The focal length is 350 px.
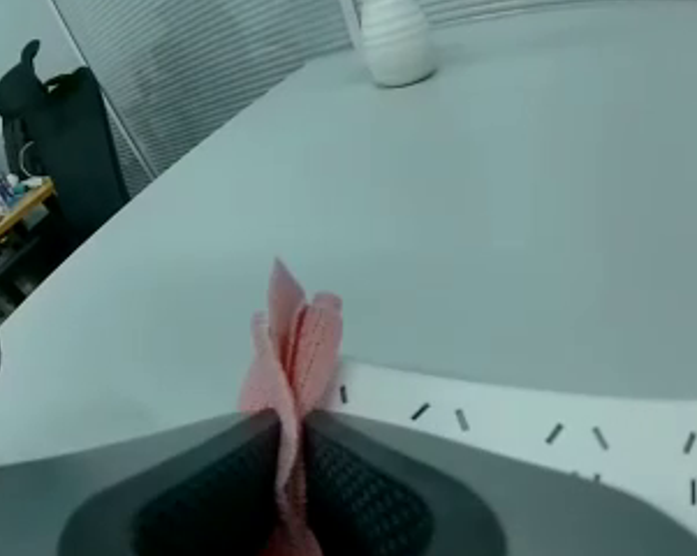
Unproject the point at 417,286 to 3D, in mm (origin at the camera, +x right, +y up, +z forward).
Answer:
(39, -5, 195)

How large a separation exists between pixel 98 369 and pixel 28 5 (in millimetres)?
1940

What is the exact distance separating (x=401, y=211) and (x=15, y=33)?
222.0cm

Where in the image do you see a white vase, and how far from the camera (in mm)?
[385, 28], 407 mm

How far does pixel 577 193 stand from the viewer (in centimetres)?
20.9

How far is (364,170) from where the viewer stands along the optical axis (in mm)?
307

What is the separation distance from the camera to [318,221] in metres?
0.269

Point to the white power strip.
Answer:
[617, 459]

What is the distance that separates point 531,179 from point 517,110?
0.130m

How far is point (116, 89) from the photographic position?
1180 millimetres

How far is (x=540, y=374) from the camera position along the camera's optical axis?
0.462 feet

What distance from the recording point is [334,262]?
0.749ft

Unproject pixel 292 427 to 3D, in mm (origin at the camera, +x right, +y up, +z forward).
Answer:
(-15, -44, 99)

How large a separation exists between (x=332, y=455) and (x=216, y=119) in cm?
135.0

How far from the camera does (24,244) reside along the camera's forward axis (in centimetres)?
110.5

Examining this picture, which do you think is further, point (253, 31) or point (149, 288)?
point (253, 31)

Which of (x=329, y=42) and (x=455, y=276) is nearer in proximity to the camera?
(x=455, y=276)

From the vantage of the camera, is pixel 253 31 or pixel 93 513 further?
pixel 253 31

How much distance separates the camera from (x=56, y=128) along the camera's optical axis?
32.41 inches
